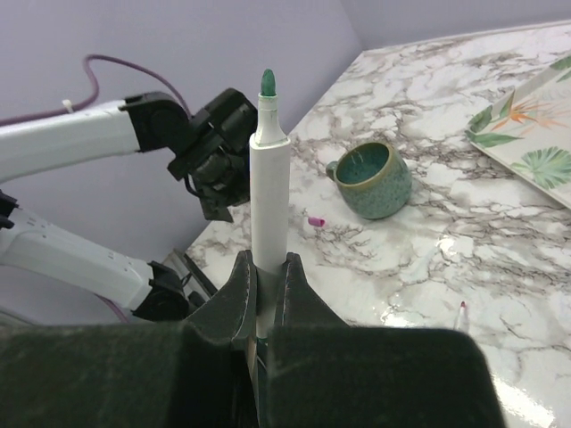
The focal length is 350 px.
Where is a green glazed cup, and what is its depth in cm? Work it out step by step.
Position in the image: (366, 167)
Opposite edges: (352, 148), (394, 211)
Span in pixels = √((394 - 352)² + (211 - 148)²) = 76 px
Real span ≈ 11.9 cm
Distance from the camera = focal length · real span / span in pixels = 350 · 11.9 / 76 = 54.8 cm
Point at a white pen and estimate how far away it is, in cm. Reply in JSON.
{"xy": [462, 321], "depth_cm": 37.5}
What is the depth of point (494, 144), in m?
0.50
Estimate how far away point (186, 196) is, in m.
0.83
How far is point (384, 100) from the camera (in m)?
0.73
